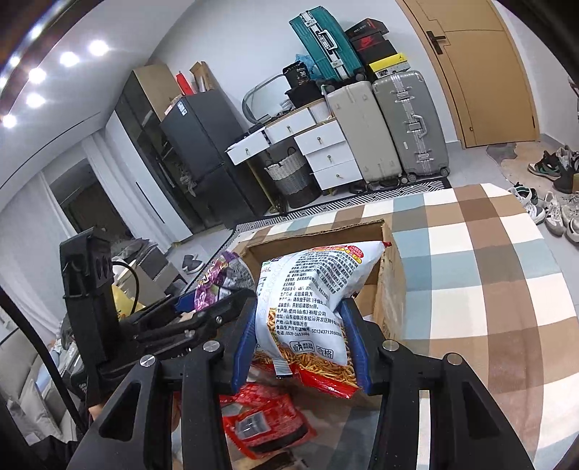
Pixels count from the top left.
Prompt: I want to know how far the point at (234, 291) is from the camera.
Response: 17.2 cm.

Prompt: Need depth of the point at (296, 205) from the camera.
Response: 192.3 cm.

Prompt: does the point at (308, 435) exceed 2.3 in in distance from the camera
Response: Yes.

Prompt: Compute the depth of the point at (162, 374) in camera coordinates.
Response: 6.1 cm.

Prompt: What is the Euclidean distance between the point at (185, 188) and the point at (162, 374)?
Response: 281.5 cm.

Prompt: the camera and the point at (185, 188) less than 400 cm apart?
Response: Yes.

